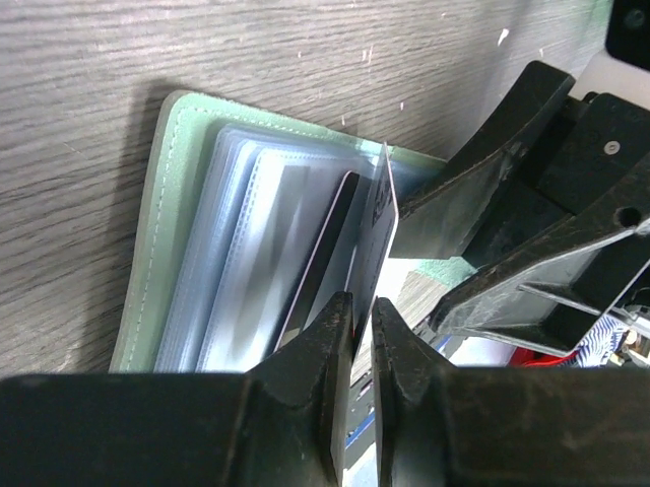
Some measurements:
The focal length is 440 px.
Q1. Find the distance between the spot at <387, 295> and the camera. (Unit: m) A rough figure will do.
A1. The distance from the camera to the spot at <387, 295> is 0.23 m.

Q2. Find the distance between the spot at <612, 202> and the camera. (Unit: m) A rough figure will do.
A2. The distance from the camera to the spot at <612, 202> is 0.15 m.

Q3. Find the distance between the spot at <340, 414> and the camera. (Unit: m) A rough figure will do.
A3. The distance from the camera to the spot at <340, 414> is 0.10 m.

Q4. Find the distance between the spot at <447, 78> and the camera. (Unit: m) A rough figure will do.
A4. The distance from the camera to the spot at <447, 78> is 0.19 m.

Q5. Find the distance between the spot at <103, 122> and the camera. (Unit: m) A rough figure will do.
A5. The distance from the camera to the spot at <103, 122> is 0.09 m.

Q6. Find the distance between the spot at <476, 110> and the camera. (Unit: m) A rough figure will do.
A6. The distance from the camera to the spot at <476, 110> is 0.22 m.

